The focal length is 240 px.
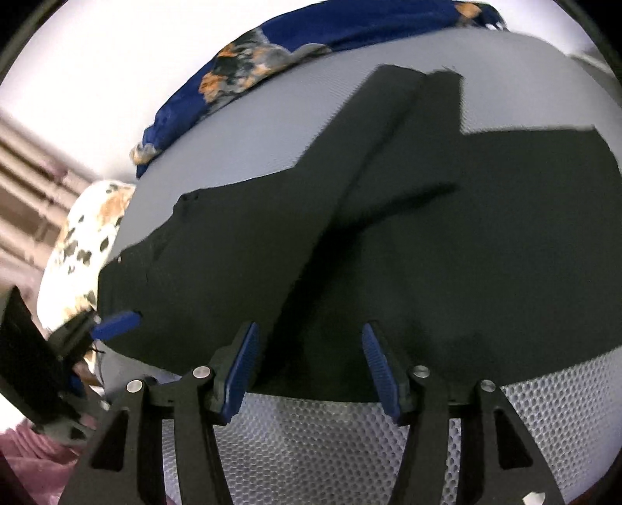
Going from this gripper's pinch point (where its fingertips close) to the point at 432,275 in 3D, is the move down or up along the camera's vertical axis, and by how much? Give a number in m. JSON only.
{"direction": "up", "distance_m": 0.029}

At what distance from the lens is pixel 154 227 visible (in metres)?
0.379

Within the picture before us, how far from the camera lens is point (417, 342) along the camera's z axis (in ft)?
0.400

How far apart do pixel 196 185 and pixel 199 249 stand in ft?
0.514

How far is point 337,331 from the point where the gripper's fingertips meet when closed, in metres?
0.027

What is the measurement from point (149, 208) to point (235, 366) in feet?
1.677

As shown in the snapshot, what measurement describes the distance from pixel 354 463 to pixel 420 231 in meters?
0.159

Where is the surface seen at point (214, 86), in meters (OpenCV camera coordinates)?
(-0.206, -0.380, 0.380)

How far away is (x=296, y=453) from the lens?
0.432ft

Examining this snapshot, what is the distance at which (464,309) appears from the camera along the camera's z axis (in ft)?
0.378

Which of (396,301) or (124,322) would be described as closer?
(396,301)

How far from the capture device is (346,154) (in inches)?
7.34

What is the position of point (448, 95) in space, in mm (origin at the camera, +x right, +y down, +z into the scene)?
(140, -170, 168)

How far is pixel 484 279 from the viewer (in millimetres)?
114

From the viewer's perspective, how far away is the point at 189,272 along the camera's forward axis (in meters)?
0.241

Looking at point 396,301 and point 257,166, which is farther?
point 257,166

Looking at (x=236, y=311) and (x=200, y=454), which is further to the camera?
(x=236, y=311)

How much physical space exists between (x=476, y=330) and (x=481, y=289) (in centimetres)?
2.4

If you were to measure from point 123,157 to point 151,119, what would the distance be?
0.283m

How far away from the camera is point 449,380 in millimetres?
105

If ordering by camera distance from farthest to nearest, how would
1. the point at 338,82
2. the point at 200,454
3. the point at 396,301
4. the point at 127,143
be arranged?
the point at 127,143 → the point at 338,82 → the point at 396,301 → the point at 200,454

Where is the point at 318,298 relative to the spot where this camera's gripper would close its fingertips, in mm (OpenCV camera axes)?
(5, -12, 34)

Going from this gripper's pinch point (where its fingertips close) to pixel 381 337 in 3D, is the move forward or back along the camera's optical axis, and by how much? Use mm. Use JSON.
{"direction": "back", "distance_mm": 34}

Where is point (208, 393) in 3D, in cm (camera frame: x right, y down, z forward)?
(-3.6, 4.6, 6.9)

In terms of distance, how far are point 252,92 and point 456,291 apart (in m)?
0.502

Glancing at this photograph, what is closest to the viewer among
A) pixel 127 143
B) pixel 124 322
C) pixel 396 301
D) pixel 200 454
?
pixel 200 454

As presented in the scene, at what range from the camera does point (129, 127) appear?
543 millimetres
